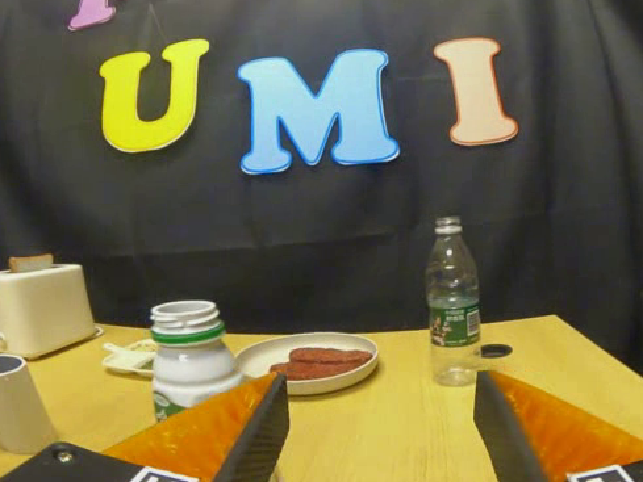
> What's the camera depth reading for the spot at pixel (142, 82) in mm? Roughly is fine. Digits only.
1073
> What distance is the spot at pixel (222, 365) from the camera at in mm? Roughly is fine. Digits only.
218
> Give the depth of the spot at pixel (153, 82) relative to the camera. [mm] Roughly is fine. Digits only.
1068
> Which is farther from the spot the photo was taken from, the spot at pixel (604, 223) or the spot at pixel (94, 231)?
spot at pixel (94, 231)
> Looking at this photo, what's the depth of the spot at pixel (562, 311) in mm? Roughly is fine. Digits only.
902
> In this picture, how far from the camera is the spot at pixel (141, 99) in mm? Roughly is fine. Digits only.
1073
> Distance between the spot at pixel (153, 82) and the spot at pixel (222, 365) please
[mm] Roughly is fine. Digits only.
1110
